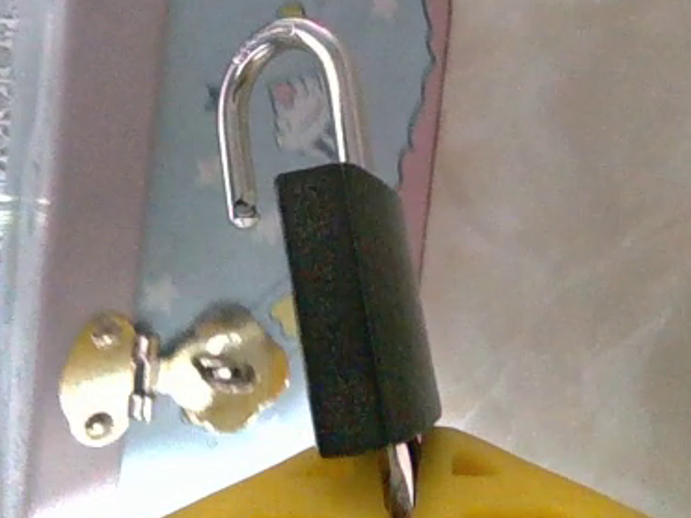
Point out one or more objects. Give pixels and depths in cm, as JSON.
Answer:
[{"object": "shackle", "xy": [287, 103], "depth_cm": 13.2}, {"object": "padlock", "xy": [356, 308], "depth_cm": 7.5}, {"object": "bare hasp", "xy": [179, 373], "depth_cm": 13.8}, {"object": "key", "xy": [395, 476], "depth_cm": 7.9}]

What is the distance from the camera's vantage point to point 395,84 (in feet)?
0.484

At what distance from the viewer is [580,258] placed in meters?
0.117

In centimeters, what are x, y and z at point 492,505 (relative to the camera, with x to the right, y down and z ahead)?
(1.5, 2.4, 7.3)

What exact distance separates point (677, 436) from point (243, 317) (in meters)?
0.077

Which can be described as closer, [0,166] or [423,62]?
[423,62]

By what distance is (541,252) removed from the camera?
12.5 cm

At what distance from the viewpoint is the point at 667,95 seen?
10.1 centimetres

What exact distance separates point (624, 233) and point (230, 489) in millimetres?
67

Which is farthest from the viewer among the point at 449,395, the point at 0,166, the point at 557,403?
the point at 0,166

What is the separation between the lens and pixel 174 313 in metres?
0.134

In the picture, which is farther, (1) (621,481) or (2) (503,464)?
(1) (621,481)

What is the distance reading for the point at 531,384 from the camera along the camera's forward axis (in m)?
0.127

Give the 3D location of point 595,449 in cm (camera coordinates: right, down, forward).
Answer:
(3.9, 2.9, 11.4)

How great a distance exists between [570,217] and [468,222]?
0.028 metres

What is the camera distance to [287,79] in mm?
131

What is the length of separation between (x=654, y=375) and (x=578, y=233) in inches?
1.00

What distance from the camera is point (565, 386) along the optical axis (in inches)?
4.71
